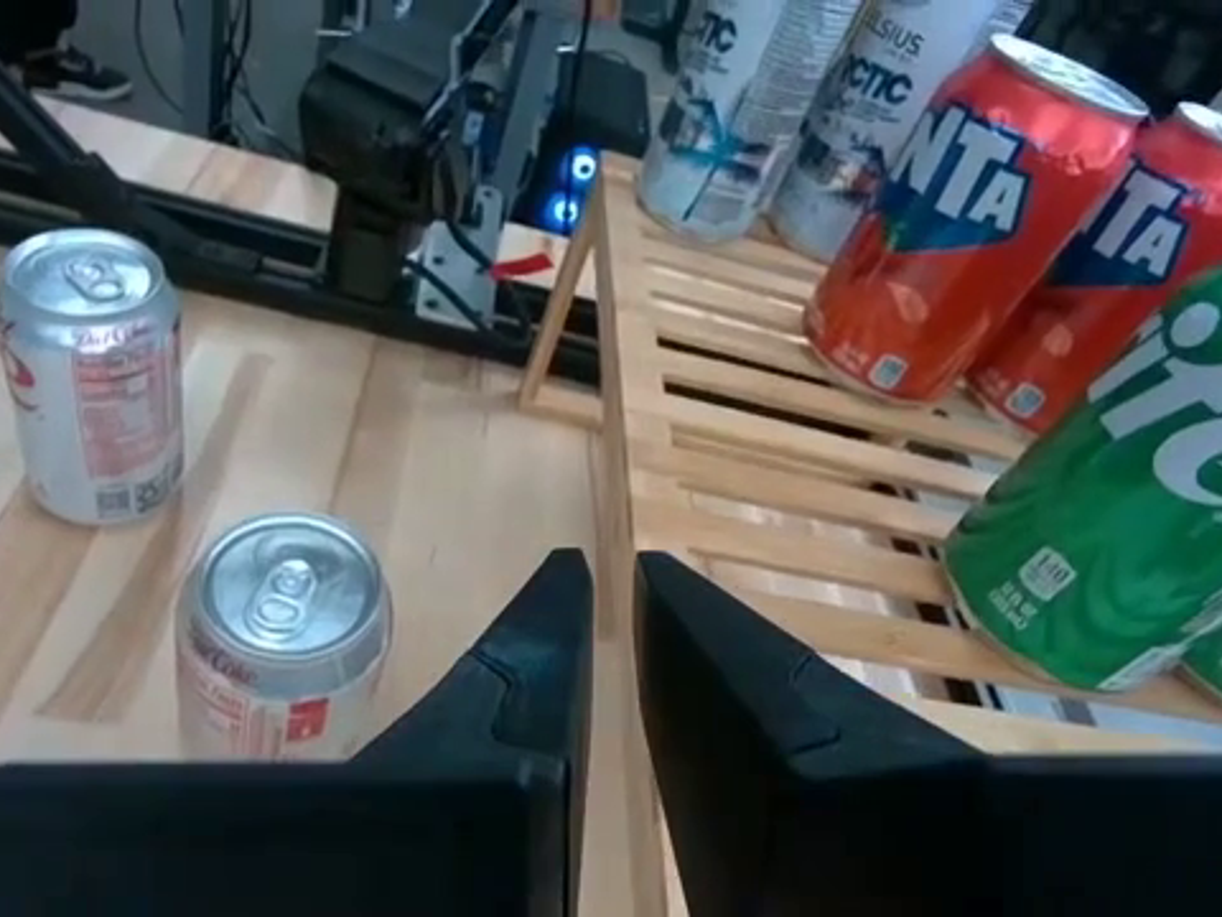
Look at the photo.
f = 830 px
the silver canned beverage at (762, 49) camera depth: 32.6 cm
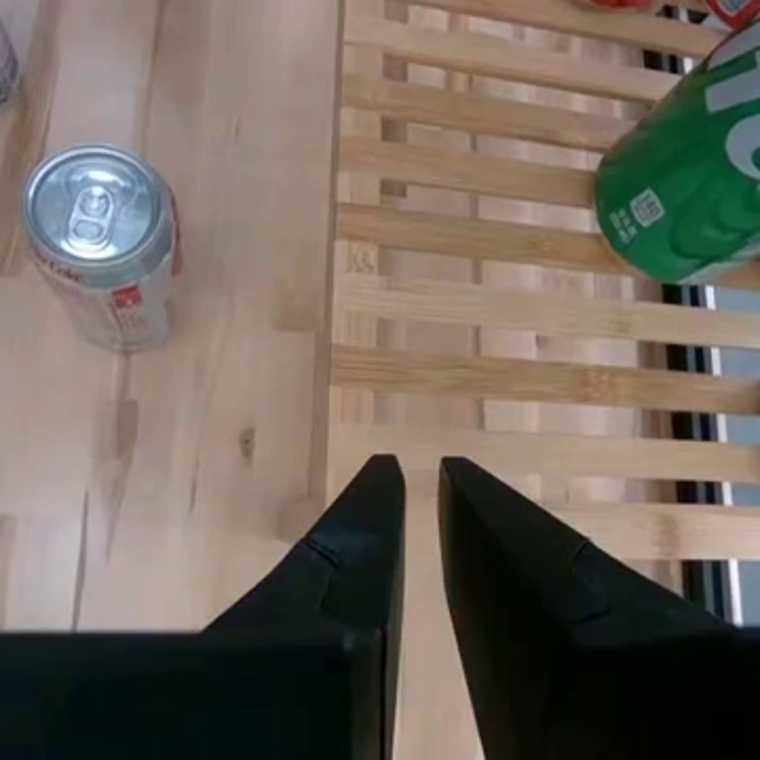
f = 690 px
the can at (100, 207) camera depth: 27.7 cm
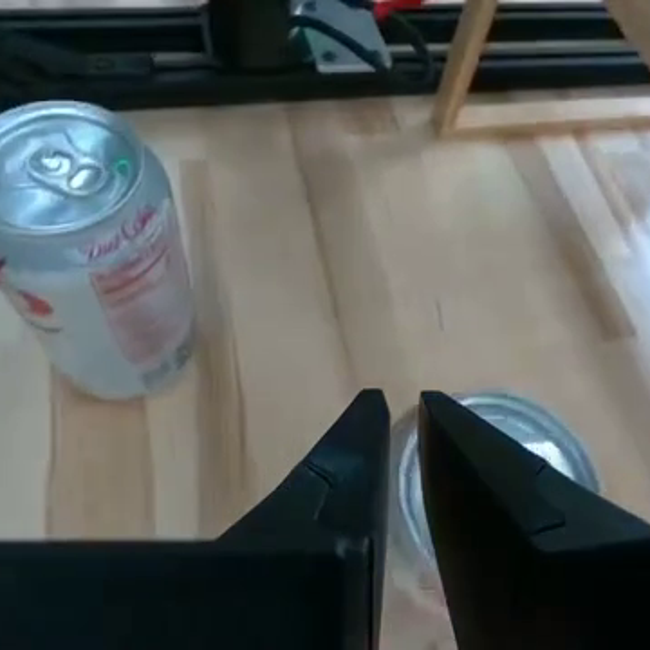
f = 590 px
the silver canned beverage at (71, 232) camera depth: 17.1 cm
